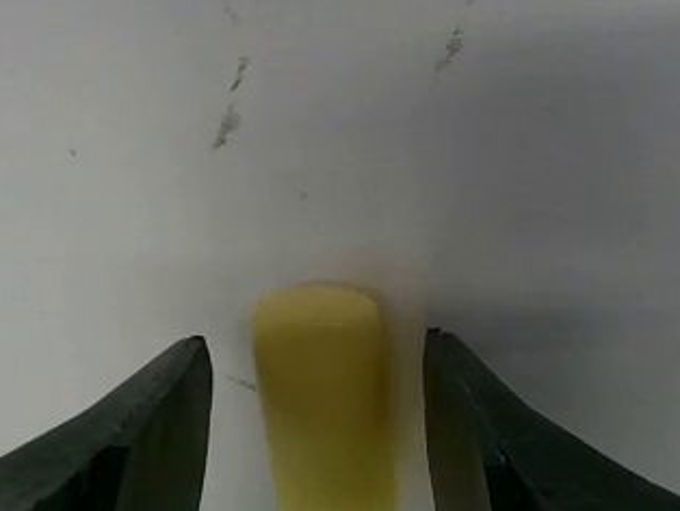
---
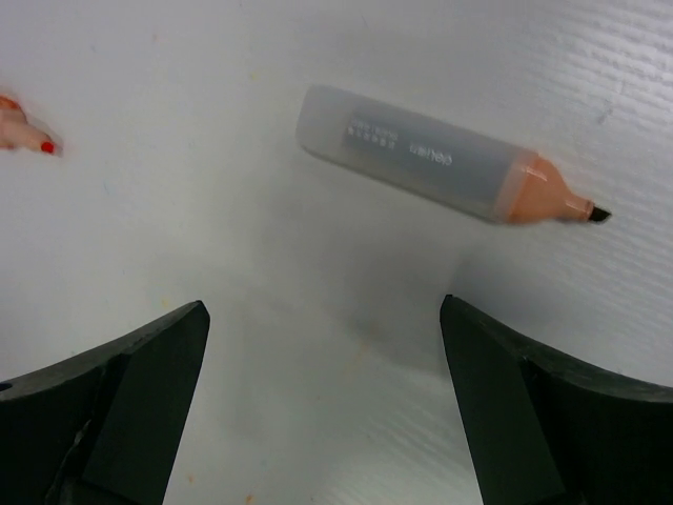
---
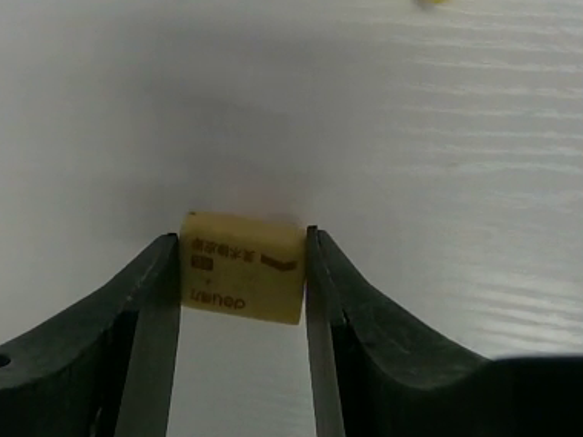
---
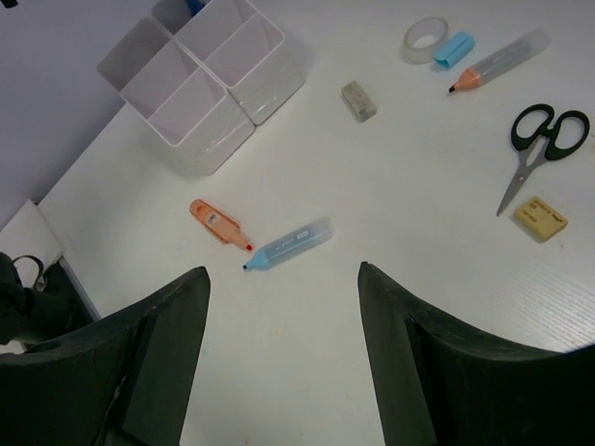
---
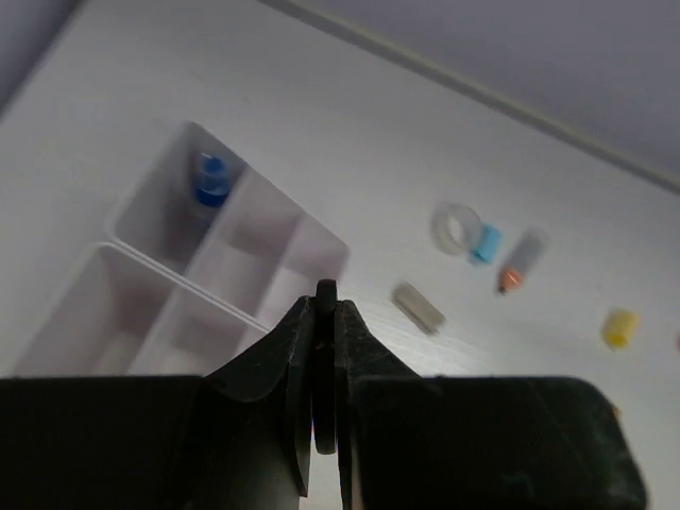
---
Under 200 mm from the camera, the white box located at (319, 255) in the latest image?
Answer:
no
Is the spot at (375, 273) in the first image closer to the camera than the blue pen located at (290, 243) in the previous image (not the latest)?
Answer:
yes
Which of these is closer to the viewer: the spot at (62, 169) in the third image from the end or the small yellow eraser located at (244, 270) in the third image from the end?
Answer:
the small yellow eraser located at (244, 270) in the third image from the end
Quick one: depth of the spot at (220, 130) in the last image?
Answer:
418 mm
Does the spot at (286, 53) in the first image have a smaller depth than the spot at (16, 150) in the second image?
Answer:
yes
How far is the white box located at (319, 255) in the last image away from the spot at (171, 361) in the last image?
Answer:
147 mm
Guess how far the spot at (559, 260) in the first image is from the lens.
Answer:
136 mm
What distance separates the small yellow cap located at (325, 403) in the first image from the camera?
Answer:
147 mm
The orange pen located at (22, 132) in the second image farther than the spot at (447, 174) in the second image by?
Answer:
70 mm
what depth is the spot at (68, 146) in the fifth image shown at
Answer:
371 mm
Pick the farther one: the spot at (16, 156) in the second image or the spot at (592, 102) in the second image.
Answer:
the spot at (16, 156) in the second image
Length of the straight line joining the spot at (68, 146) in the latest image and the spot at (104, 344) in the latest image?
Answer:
193 mm
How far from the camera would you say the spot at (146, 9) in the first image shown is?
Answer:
156 mm
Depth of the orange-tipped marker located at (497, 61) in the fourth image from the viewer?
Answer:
382 mm
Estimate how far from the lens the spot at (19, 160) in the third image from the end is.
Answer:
168 mm
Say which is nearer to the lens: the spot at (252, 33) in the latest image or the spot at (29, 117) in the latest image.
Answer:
the spot at (29, 117) in the latest image
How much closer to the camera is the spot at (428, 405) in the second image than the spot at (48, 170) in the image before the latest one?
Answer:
503 mm
